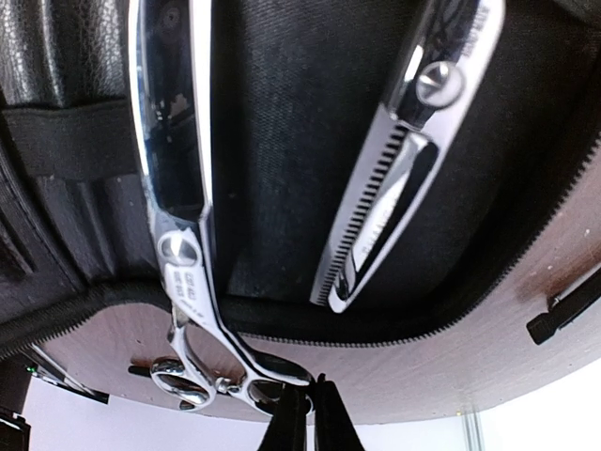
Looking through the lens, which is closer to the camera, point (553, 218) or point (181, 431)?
point (553, 218)

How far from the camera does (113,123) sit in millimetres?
50

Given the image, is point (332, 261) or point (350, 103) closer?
point (350, 103)

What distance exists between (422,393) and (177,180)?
0.302 metres

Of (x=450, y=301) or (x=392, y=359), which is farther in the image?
(x=392, y=359)

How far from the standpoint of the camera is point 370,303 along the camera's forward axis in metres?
0.103

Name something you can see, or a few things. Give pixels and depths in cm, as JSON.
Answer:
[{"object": "thin black stick", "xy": [563, 312], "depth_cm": 11.3}]

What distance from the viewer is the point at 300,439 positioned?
0.061 metres

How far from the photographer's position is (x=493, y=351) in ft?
0.589

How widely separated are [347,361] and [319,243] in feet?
0.375

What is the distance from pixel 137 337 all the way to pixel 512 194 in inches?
7.14

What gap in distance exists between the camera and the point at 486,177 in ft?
0.217

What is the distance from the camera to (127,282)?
9.4cm

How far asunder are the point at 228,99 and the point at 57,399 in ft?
1.891

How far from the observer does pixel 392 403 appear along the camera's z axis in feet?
0.980

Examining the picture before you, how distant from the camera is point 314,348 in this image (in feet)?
0.496

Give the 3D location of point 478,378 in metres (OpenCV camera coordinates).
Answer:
(0.161, 0.143, 0.242)

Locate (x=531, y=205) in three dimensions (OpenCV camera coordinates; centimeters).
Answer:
(5.8, -0.5, 6.7)
